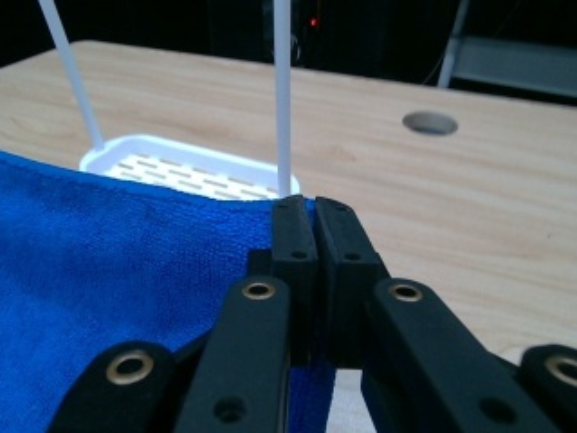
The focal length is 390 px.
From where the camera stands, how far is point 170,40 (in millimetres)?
1451

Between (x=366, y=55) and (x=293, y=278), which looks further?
(x=366, y=55)

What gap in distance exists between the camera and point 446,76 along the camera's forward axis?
1467 millimetres

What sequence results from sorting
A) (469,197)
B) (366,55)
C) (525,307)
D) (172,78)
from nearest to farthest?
1. (525,307)
2. (469,197)
3. (172,78)
4. (366,55)

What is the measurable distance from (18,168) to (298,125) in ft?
0.810

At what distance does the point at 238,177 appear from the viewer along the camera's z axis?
0.915 ft

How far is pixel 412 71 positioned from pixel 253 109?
1.760 m

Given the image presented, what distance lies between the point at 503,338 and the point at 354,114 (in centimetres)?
25.3

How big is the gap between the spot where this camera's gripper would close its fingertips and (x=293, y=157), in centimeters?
22.0

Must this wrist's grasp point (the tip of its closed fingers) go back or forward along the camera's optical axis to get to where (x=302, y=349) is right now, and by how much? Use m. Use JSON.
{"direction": "back", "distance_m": 0.031}

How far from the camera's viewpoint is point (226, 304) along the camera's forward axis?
6.6 centimetres

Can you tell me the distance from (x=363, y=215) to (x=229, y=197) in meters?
0.091

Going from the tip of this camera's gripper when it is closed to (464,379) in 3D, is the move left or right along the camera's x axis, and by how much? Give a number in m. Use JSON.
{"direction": "right", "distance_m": 0.017}

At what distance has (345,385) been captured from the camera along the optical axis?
0.176 m

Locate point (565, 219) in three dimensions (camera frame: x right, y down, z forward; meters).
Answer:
(0.182, 0.002, 0.261)

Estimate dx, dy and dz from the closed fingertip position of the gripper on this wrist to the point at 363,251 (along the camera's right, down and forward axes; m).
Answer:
(0.010, 0.001, -0.032)

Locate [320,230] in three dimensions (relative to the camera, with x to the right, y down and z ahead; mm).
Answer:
(8, 3, 95)

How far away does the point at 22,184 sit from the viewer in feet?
0.560

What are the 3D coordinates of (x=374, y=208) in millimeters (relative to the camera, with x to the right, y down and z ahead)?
(59, -6, 273)

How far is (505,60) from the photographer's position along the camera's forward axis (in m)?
1.388

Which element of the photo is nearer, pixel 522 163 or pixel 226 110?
pixel 522 163

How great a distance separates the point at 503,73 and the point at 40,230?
1.611 meters

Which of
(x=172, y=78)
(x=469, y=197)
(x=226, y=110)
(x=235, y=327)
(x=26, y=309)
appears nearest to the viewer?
(x=235, y=327)

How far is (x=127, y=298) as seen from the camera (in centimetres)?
16.0

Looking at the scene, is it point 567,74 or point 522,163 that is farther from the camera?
point 567,74

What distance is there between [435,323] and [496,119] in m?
0.370

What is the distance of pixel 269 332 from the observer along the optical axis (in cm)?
5.9
